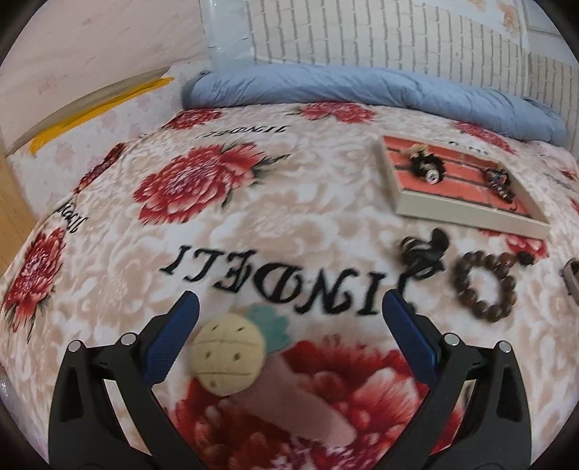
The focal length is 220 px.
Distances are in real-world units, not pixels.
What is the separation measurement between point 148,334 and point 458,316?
0.236 meters

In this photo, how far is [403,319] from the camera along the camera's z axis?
84 mm

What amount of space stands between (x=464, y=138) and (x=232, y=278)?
724 millimetres

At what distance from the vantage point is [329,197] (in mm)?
295

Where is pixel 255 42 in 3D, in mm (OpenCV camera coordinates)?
(-191, -1051, 914)

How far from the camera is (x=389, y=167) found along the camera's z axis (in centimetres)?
29.6

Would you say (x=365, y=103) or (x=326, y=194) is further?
(x=365, y=103)

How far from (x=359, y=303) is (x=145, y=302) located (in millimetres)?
213

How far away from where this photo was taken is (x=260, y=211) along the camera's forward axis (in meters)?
0.283

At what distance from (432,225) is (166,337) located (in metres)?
0.294

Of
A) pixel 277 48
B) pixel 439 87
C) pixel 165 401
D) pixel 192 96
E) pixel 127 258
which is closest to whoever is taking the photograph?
pixel 165 401

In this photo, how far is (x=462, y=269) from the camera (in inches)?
7.15

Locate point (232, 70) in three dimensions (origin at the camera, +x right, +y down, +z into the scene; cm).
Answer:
(-26.5, -74.1, 81.8)

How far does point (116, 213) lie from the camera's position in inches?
13.07

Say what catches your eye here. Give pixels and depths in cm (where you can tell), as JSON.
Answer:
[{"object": "black scrunchie", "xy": [425, 168], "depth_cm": 30.4}, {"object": "wooden bead bracelet", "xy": [485, 285]}, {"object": "plush pineapple hair clip", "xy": [232, 354], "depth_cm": 11.8}]

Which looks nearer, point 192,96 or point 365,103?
point 365,103

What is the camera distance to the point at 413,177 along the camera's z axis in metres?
0.318

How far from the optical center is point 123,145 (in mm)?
554
